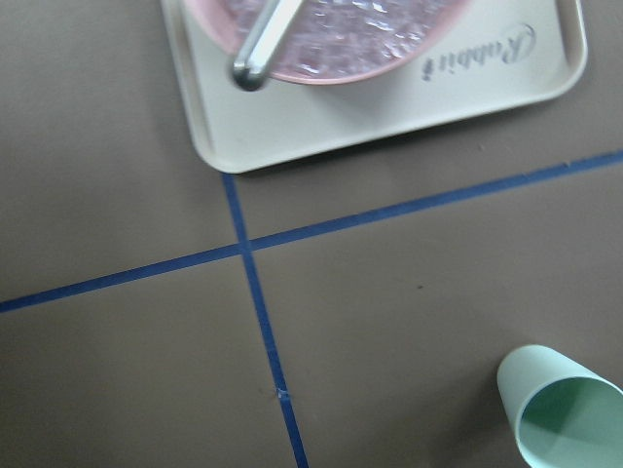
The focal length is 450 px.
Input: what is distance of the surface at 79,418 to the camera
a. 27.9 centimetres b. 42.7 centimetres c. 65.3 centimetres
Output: b
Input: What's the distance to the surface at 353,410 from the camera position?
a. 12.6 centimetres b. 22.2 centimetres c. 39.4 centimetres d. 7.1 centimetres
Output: c
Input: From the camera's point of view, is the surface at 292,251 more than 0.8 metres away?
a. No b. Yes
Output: a
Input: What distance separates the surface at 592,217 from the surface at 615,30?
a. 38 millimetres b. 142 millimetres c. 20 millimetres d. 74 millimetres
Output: b
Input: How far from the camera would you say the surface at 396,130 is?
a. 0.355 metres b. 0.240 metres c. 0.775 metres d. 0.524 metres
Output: a
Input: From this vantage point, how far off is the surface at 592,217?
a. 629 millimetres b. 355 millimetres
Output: b
